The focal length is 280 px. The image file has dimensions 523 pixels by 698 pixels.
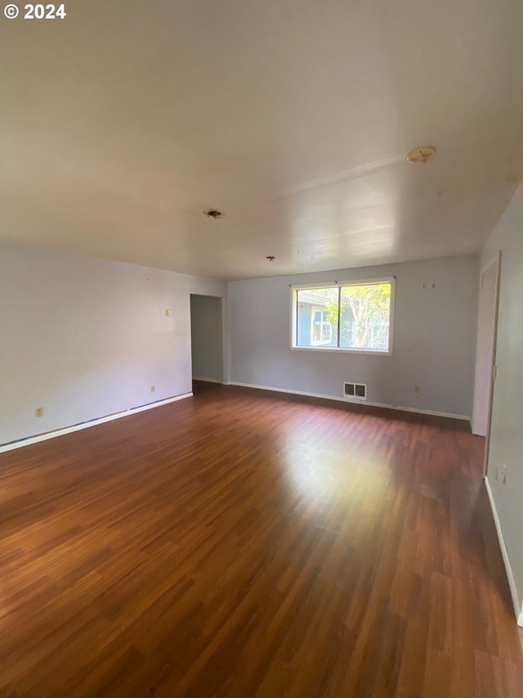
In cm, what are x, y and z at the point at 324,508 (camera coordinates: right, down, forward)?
(50, 129, 228)

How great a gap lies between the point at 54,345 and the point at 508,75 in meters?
4.62

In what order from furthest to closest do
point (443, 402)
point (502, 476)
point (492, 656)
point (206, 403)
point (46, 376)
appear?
point (206, 403), point (443, 402), point (46, 376), point (502, 476), point (492, 656)

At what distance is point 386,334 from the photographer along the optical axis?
16.0 ft

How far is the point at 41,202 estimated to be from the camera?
2236mm

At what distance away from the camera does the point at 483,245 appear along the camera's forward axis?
3539 mm

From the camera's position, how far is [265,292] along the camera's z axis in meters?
6.07

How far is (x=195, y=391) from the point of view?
6195mm

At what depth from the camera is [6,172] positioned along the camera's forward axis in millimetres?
1763

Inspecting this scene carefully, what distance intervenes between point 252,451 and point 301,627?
1.96 m

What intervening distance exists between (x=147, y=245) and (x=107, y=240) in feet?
1.41

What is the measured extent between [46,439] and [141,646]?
325 centimetres

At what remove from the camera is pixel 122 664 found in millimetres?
1221

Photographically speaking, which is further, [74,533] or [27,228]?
[27,228]

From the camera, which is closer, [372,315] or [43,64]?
[43,64]

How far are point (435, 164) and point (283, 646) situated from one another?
8.66ft

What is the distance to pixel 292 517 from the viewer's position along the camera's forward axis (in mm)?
2168

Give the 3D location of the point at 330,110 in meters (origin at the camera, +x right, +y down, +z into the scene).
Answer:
(0.30, -1.04, 1.23)

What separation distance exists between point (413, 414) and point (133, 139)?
4882mm

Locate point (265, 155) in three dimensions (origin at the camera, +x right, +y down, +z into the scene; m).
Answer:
(0.03, -1.08, 1.57)

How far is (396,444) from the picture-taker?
11.3 ft

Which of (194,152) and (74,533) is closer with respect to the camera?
(194,152)

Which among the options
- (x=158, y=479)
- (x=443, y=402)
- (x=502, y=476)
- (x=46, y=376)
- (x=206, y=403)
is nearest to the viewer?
(x=502, y=476)
